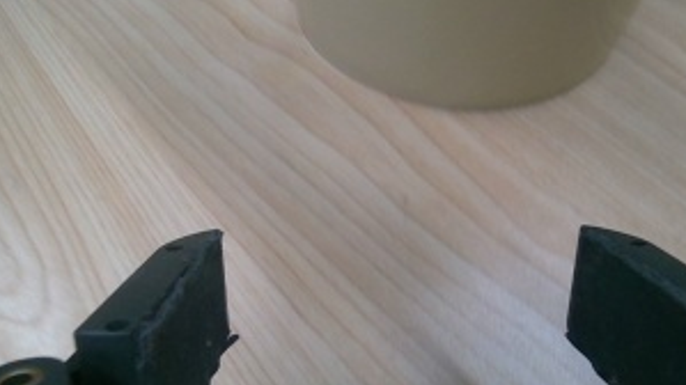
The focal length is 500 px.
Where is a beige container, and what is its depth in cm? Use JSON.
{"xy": [460, 26], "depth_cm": 14.6}
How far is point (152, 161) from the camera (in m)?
0.162
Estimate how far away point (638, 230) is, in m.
0.151
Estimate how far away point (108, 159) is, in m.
0.162
